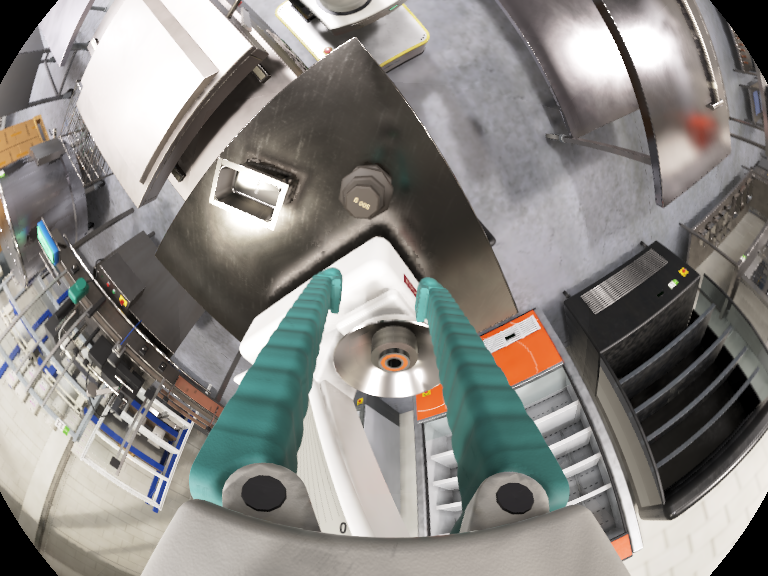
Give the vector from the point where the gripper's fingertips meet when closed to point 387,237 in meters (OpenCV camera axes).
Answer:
(0.013, -0.122, 0.288)

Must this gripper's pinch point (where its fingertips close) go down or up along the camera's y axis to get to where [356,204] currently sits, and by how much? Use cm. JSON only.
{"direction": "up", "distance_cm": 14.4}

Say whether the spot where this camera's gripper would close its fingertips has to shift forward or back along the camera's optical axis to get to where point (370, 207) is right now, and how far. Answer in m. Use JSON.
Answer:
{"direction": "forward", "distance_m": 0.113}

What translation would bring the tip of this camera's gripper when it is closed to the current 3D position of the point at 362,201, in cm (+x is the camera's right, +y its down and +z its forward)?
(-3.0, -14.8, 10.8)

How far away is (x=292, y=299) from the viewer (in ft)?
1.847

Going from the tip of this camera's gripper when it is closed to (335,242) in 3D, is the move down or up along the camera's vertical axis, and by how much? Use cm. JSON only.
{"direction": "up", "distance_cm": 11.3}

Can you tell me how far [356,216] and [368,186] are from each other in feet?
0.179

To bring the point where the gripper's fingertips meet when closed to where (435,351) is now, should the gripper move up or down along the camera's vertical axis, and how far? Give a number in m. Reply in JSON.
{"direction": "down", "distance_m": 0.040}

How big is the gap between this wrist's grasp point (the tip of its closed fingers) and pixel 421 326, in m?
0.141

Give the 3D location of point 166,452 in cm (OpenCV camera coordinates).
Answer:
(-418.0, 316.2, 307.2)

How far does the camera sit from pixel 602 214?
4.926ft

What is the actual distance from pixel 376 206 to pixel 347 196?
50 mm

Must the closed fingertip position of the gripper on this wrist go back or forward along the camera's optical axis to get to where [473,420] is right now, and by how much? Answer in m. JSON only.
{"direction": "back", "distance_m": 0.222}

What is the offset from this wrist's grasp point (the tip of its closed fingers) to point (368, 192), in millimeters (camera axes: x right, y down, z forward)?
(-19, -160, 99)

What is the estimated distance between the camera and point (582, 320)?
1569 mm

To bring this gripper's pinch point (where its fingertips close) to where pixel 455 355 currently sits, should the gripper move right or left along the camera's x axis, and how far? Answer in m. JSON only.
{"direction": "right", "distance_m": 0.042}

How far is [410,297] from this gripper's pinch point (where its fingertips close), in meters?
0.191

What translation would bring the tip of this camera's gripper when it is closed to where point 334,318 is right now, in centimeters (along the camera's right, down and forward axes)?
(-8.9, 5.2, 19.1)

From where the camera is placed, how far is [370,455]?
13.25 inches

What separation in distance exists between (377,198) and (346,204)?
5.2 cm
